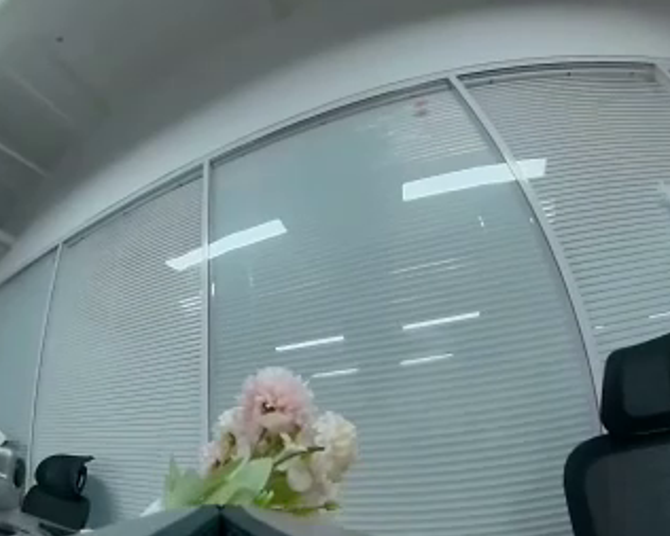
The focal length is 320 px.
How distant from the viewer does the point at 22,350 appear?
116.4 cm

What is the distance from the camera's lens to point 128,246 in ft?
4.18

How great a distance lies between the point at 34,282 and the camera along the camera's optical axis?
1399 mm

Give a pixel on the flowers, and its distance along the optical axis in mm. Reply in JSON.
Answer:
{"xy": [272, 443], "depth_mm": 189}

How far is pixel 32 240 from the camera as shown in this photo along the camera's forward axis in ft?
5.29

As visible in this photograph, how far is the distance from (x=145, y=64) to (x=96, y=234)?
140.0cm

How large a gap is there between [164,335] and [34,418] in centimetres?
89.1

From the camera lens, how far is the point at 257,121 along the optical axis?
1.41 metres

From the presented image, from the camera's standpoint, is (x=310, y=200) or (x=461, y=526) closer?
(x=461, y=526)

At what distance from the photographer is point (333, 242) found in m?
1.04

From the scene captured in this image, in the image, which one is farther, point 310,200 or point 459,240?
point 310,200

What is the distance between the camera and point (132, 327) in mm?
1048

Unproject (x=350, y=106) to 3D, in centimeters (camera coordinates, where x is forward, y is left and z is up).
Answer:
(131.7, -8.6, 64.1)

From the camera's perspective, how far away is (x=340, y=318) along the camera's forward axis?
919mm

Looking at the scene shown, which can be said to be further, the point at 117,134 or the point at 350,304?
the point at 117,134

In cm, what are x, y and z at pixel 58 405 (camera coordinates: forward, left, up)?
(94.6, 117.9, -55.4)

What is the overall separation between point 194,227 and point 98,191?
0.91m

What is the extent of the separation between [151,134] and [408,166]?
1431 millimetres
